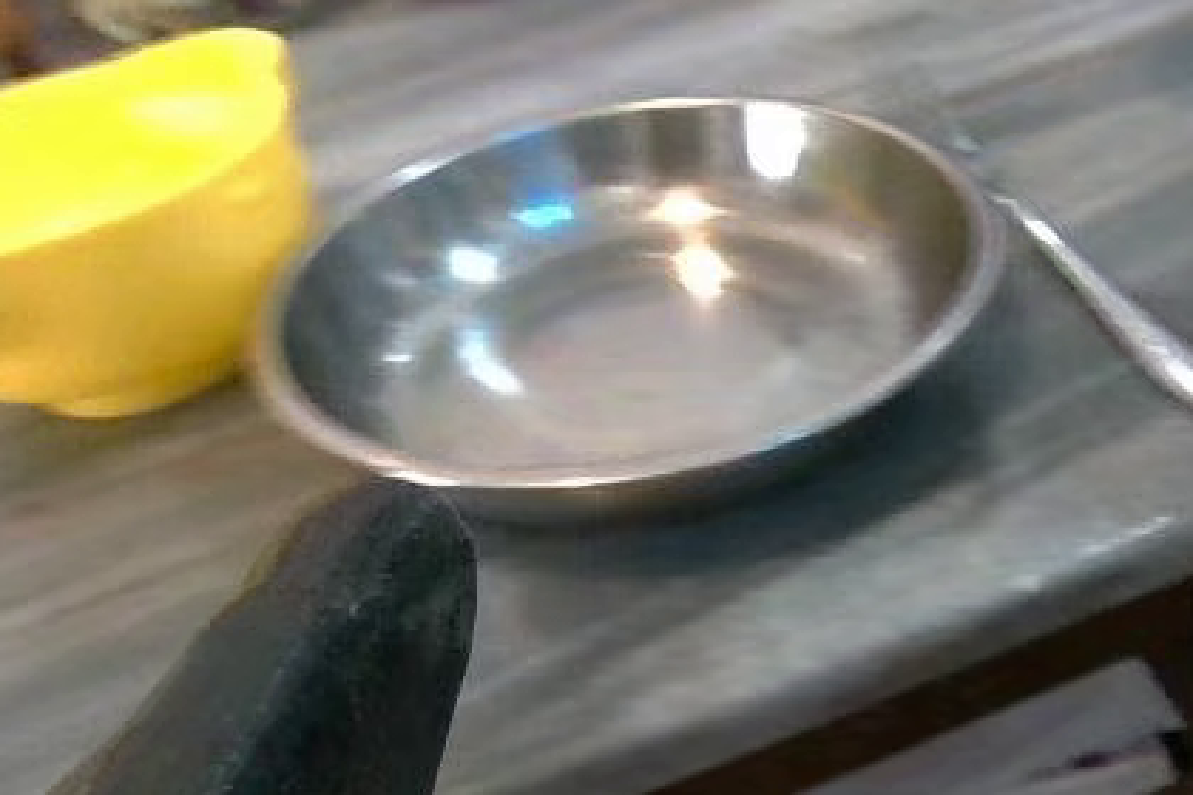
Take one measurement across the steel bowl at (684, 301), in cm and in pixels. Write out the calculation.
Real span ≈ 15.6 cm
Endpoints: (257, 358), (1000, 259)
Span in pixels = √((1000 − 257)² + (358 − 259)²) = 750 px
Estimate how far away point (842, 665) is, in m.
0.213
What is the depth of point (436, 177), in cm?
29.9
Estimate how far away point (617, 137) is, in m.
0.310
